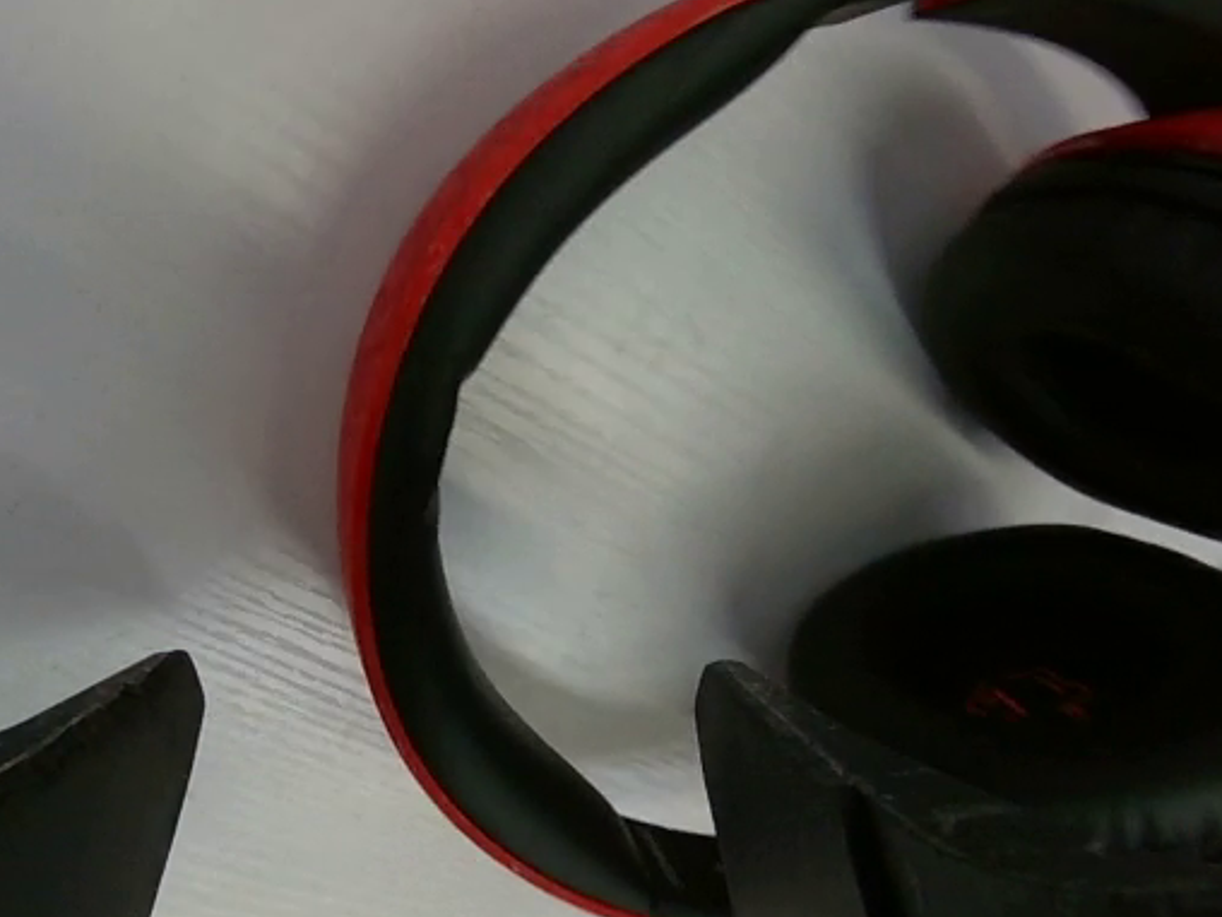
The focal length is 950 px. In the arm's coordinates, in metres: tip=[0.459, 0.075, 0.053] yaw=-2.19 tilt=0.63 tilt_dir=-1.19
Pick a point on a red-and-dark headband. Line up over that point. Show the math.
Red-and-dark headband: at (1187, 46)
Going straight down, the gripper lands at: (437, 670)
Gap right in the picture ≈ 0.114 m
Gap up in the picture ≈ 0.092 m
Picture right, in the arm's axes = (cos(yaw), sin(yaw)) = (cos(-2.19), sin(-2.19)) = (-0.580, -0.814)
Picture up, in the arm's axes = (-sin(yaw), cos(yaw)) = (0.814, -0.580)
Move = gap right × picture right + gap up × picture up = 0.114 × (-0.580, -0.814) + 0.092 × (0.814, -0.580) = (0.009, -0.146) m
Goal = tip + move = (0.459, 0.075) + (0.009, -0.146) = (0.468, -0.071) m
Length of the move = √(0.009² + (-0.146)²) = 0.146 m
Lined up already (within 0.02 m)? 0.146 ≥ 0.02, so no
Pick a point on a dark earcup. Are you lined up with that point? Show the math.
Dark earcup: at (1090, 321)
Going straight down, the gripper lands at: (437, 670)
Gap right in the picture ≈ 0.105 m
Gap up in the picture ≈ 0.053 m
Picture right, in the arm's axes = (cos(yaw), sin(yaw)) = (cos(-2.19), sin(-2.19)) = (-0.580, -0.814)
Picture up, in the arm's axes = (-sin(yaw), cos(yaw)) = (0.814, -0.580)
Move = gap right × picture right + gap up × picture up = 0.105 × (-0.580, -0.814) + 0.053 × (0.814, -0.580) = (-0.018, -0.116) m
Goal = tip + move = (0.459, 0.075) + (-0.018, -0.116) = (0.441, -0.041) m
Length of the move = √((-0.018)² + (-0.116)²) = 0.117 m
Lined up (within 0.02 m)? 0.117 ≥ 0.02, so no
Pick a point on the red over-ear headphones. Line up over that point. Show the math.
Red over-ear headphones: at (1076, 670)
Going straight down, the gripper lands at: (437, 670)
Gap right in the picture ≈ 0.115 m
Gap up in the picture ≈ -0.009 m
Picture right, in the arm's axes = (cos(yaw), sin(yaw)) = (cos(-2.19), sin(-2.19)) = (-0.580, -0.814)
Picture up, in the arm's axes = (-sin(yaw), cos(yaw)) = (0.814, -0.580)
Move = gap right × picture right + gap up × picture up = 0.115 × (-0.580, -0.814) + (-0.009) × (0.814, -0.580) = (-0.074, -0.088) m
Goal = tip + move = (0.459, 0.075) + (-0.074, -0.088) = (0.385, -0.013) m
Length of the move = √((-0.074)² + (-0.088)²) = 0.115 m
Lined up already (within 0.02 m)? 0.115 ≥ 0.02, so no
